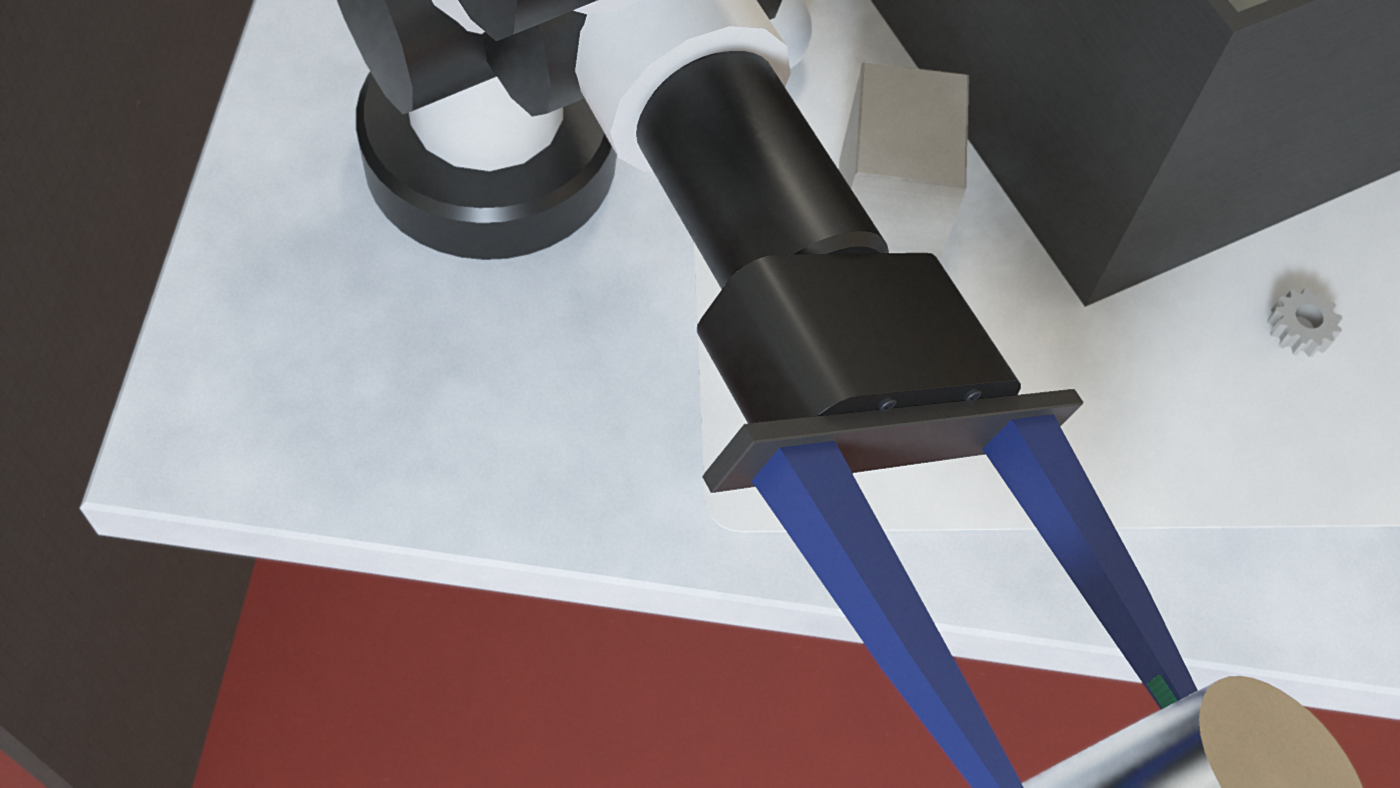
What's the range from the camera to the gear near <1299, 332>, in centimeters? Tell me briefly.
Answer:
Around 64.1 cm.
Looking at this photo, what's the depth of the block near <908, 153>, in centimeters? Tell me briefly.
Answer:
Looks like 60.1 cm.
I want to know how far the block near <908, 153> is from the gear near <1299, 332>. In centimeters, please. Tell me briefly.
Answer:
About 18.2 cm apart.
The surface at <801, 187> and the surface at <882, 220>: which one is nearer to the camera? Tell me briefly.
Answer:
The surface at <801, 187>, it seems.
